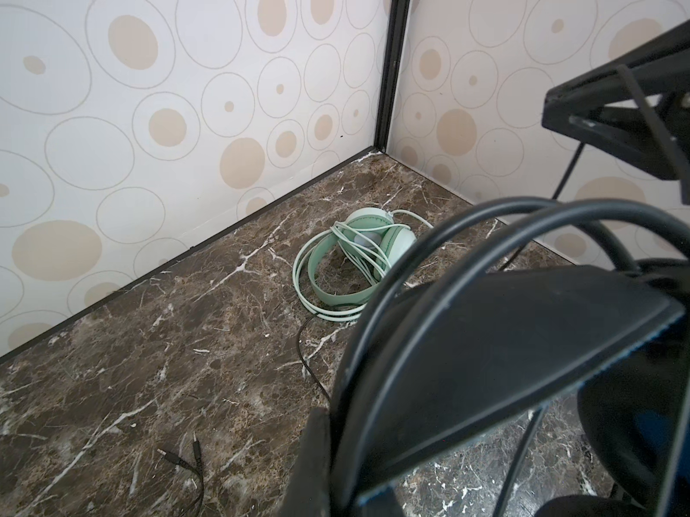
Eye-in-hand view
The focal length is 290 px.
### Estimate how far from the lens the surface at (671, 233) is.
0.079 m

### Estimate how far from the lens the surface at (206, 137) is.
0.518 m

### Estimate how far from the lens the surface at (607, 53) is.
0.472 m

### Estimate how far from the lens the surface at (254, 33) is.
0.480 m

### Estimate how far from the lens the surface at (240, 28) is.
0.462 m

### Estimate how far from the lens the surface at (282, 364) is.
0.451 m

